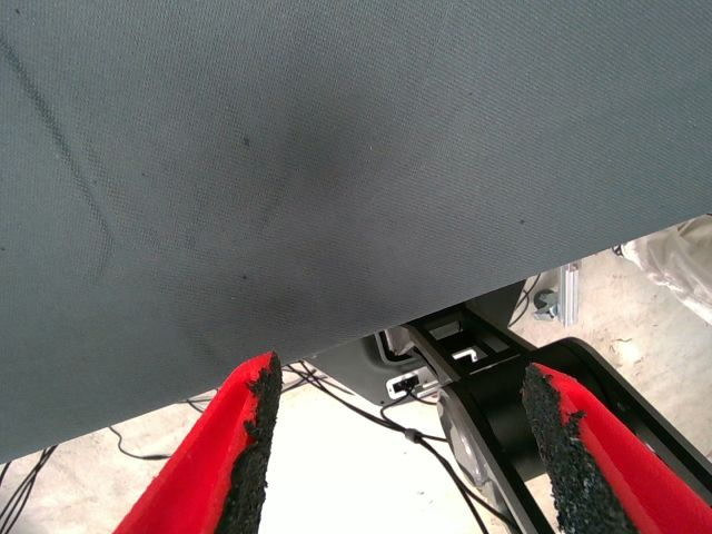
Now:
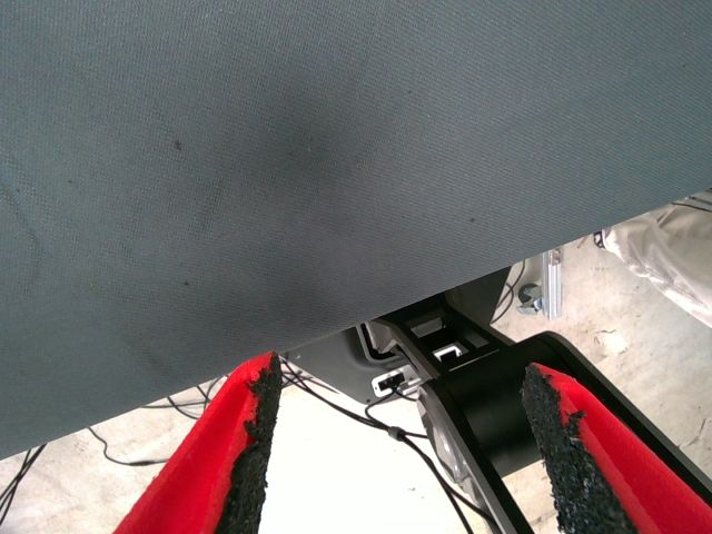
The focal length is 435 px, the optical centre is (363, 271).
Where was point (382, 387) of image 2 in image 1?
[396, 389]
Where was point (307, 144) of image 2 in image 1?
[369, 143]
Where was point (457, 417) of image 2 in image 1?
[479, 420]
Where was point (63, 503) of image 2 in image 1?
[78, 494]
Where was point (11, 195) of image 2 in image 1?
[88, 186]
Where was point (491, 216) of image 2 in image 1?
[540, 218]
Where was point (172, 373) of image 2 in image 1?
[225, 365]
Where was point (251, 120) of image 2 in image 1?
[318, 118]
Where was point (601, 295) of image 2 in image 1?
[618, 303]
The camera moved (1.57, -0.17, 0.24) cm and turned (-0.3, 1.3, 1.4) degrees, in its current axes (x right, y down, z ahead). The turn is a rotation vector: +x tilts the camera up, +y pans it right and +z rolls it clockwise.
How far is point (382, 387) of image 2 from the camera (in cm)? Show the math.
Same point in image 1: (396, 389)
Lens distortion: small
Corrected for the turn = (396, 389) rotated by (0.3, -1.3, -1.4) degrees = (389, 386)
Shift in x = 389 − 382 = 7 px, too small to triangulate
Depth by eye ≈ 94.9 cm
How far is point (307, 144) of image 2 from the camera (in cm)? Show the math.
Same point in image 1: (369, 143)
Lens distortion: small
Corrected for the turn = (369, 143) rotated by (0.3, -1.3, -1.4) degrees = (356, 141)
Shift in x = 356 − 307 = 49 px
Pixels from centre = 356 − 363 = -7 px
Depth = (focal length × move right − pixels from centre × move ahead) / shift = (435 × 1.57 − (-7) × 0.24) / 49 = (682.95 − (-1.68)) / 49 = 684.63 / 49 = 14.0 cm
